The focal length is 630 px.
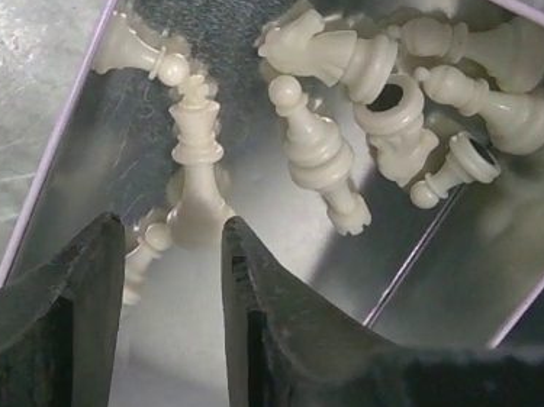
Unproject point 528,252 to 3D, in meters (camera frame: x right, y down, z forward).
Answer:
(0.062, 0.012, 0.163)

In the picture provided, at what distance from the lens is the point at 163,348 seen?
209 millimetres

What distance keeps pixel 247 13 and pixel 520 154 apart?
81mm

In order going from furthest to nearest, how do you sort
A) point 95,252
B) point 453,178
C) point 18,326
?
point 453,178
point 95,252
point 18,326

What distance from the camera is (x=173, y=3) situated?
15.4 cm

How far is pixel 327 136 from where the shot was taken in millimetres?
164

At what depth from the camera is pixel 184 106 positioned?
6.20 inches

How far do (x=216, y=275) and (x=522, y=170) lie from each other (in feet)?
0.304

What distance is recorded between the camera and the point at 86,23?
15.6 cm

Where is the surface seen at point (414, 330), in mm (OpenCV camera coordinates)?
(42, 38, 200)

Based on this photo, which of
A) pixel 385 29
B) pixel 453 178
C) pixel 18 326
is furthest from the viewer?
pixel 453 178

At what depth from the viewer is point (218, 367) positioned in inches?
8.50

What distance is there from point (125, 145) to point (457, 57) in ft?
0.296

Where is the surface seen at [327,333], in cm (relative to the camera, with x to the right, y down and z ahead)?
(0.7, 1.6, 8.2)

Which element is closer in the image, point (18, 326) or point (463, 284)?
point (18, 326)

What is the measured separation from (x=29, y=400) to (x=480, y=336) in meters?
0.125

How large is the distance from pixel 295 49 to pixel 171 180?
0.052 meters

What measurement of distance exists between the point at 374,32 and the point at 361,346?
103 mm

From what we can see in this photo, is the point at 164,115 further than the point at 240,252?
Yes

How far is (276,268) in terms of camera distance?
109 millimetres

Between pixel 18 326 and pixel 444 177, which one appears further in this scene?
pixel 444 177

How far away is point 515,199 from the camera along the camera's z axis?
0.179 m

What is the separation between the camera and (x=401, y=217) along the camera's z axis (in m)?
0.195
